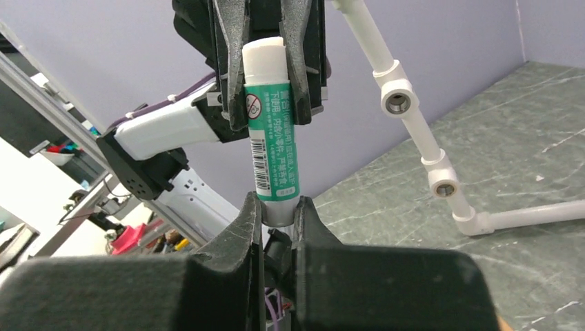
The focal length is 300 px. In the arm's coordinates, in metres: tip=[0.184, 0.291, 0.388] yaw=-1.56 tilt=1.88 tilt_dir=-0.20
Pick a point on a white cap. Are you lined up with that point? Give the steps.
White cap: pixel (265, 51)
Going straight down, the gripper lands: below the image
Gap right in the image ≈ 0.033 m
Gap up in the image ≈ -0.002 m
Image right, in the arm's axes = (cos(yaw), sin(yaw)) = (cos(-1.56), sin(-1.56)) = (0.011, -1.000)
Image up, in the arm's axes = (-sin(yaw), cos(yaw)) = (1.000, 0.011)
Move = gap right * image right + gap up * image up = 0.033 * (0.011, -1.000) + (-0.002) * (1.000, 0.011) = (-0.002, -0.033) m
New position = tip + move = (0.184, 0.291) + (-0.002, -0.033) = (0.182, 0.258) m
Distance to move = sqrt((-0.002)^2 + (-0.033)^2) = 0.033 m
Lined up (within 0.02 m)? 0.033 >= 0.02, so no
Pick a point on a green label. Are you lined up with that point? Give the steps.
Green label: pixel (271, 125)
Going straight down, the gripper lands: below the image
Gap right in the image ≈ 0.021 m
Gap up in the image ≈ -0.012 m (measured parallel to the ground, though from here the point appears above the landing spot)
Image right, in the arm's axes = (cos(yaw), sin(yaw)) = (cos(-1.56), sin(-1.56)) = (0.011, -1.000)
Image up, in the arm's axes = (-sin(yaw), cos(yaw)) = (1.000, 0.011)
Move = gap right * image right + gap up * image up = 0.021 * (0.011, -1.000) + (-0.012) * (1.000, 0.011) = (-0.012, -0.021) m
New position = tip + move = (0.184, 0.291) + (-0.012, -0.021) = (0.172, 0.270) m
Distance to move = sqrt((-0.012)^2 + (-0.021)^2) = 0.024 m
Lined up (within 0.02 m)? 0.024 >= 0.02, so no
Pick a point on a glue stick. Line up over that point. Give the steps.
Glue stick: pixel (267, 86)
Going straight down, the gripper lands: below the image
Gap right in the image ≈ 0.027 m
Gap up in the image ≈ -0.007 m (measured parallel to the ground, though from here the point appears above the landing spot)
Image right, in the arm's axes = (cos(yaw), sin(yaw)) = (cos(-1.56), sin(-1.56)) = (0.011, -1.000)
Image up, in the arm's axes = (-sin(yaw), cos(yaw)) = (1.000, 0.011)
Move = gap right * image right + gap up * image up = 0.027 * (0.011, -1.000) + (-0.007) * (1.000, 0.011) = (-0.007, -0.027) m
New position = tip + move = (0.184, 0.291) + (-0.007, -0.027) = (0.177, 0.264) m
Distance to move = sqrt((-0.007)^2 + (-0.027)^2) = 0.028 m
Already lined up (within 0.02 m)? 0.028 >= 0.02, so no
